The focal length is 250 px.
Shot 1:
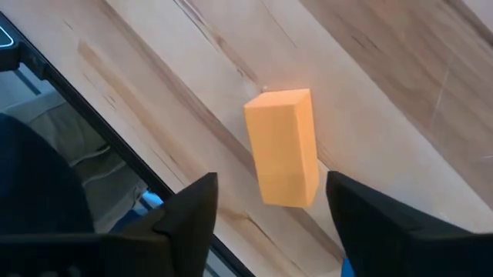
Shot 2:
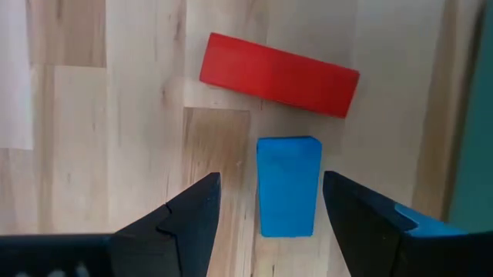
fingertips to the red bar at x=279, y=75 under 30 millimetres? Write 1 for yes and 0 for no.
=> 0
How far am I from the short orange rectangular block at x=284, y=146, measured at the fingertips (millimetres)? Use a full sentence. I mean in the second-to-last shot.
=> The short orange rectangular block at x=284, y=146 sits 26 millimetres from the gripper's fingertips.
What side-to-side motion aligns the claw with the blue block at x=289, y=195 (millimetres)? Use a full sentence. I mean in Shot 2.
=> Laterally, the blue block at x=289, y=195 lies away from the gripper tips by 9 millimetres to the right.
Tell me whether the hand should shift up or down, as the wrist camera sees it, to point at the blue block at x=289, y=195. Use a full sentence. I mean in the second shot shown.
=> To point straight at the blue block at x=289, y=195, the robot's hand shifts in its camera picture down.
